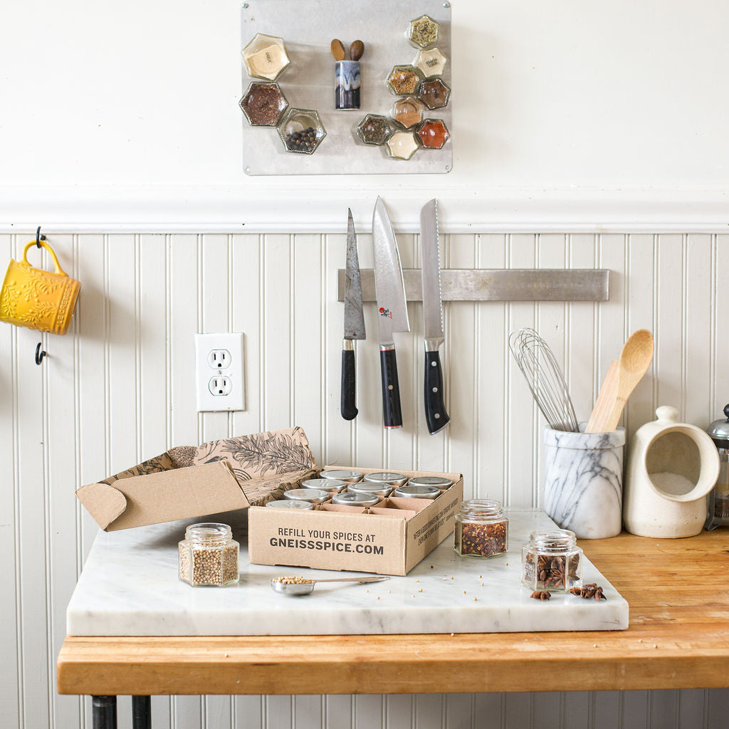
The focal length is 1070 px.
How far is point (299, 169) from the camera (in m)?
1.50
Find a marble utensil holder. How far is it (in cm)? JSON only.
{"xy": [584, 481], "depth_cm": 141.6}
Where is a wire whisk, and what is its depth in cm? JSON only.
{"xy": [544, 378], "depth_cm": 154.0}
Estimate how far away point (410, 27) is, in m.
1.48
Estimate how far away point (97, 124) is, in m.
1.50
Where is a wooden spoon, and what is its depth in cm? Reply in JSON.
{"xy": [630, 373], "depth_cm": 145.3}
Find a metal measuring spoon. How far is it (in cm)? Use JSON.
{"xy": [312, 583], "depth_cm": 116.8}
